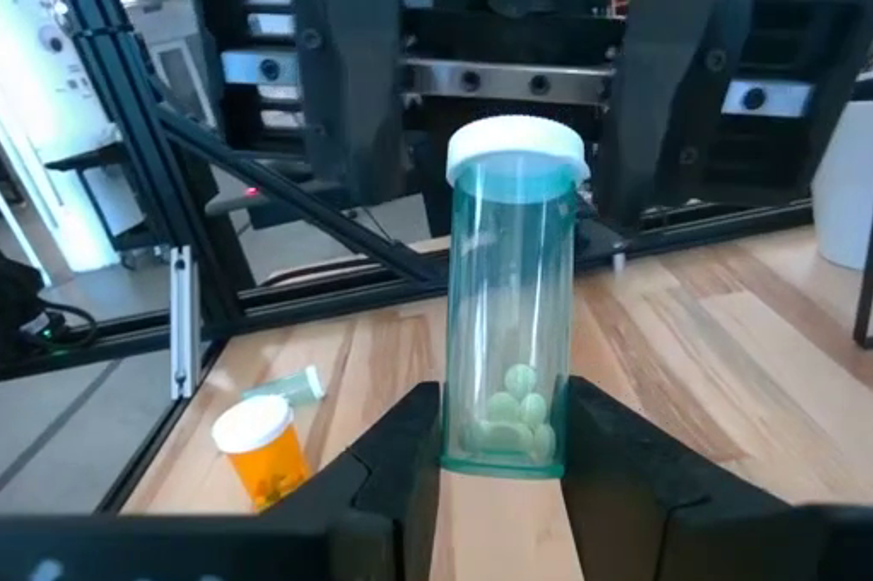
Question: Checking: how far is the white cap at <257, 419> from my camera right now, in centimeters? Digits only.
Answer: 32.6

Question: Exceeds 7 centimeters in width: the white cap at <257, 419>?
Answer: No

